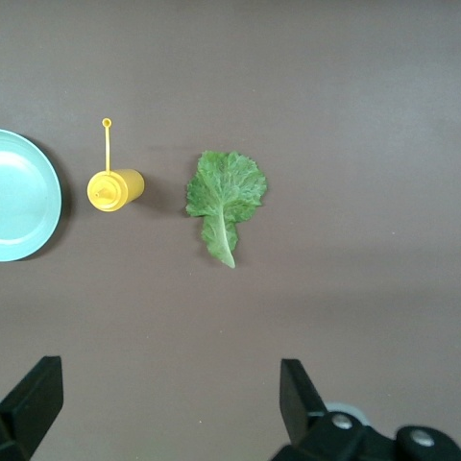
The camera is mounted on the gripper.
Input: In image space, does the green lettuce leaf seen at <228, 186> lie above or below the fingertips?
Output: above
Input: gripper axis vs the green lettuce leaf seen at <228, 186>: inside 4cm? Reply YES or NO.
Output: NO
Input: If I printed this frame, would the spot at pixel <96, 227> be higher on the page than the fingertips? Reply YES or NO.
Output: YES
